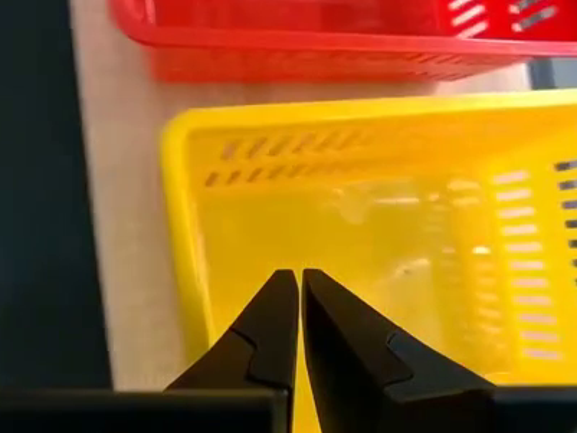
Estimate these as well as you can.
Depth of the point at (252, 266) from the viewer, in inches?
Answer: 7 inches
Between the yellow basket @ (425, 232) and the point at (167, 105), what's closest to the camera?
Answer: The point at (167, 105)
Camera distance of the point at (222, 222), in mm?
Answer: 174 millimetres
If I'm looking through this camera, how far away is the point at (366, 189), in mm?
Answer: 198 millimetres
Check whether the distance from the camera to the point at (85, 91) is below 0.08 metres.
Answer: No
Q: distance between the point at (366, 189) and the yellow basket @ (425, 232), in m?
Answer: 0.03 metres
